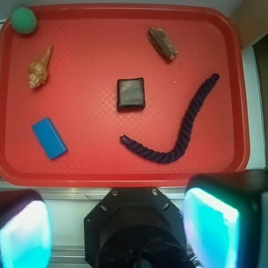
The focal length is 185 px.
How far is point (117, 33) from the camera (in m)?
0.316
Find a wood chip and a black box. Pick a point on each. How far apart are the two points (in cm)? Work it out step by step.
Wood chip: pixel (162, 43), depth ≈ 30.2 cm
Black box: pixel (131, 93), depth ≈ 29.2 cm
Difference across the image ≈ 10.3 cm
Depth difference = 30.2 - 29.2 = 1.0 cm
Total distance = sqrt(difference across the image^2 + depth difference^2) = sqrt(10.3^2 + 1.0^2) = 10.3 cm
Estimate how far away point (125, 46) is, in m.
0.314
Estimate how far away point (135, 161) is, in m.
0.296
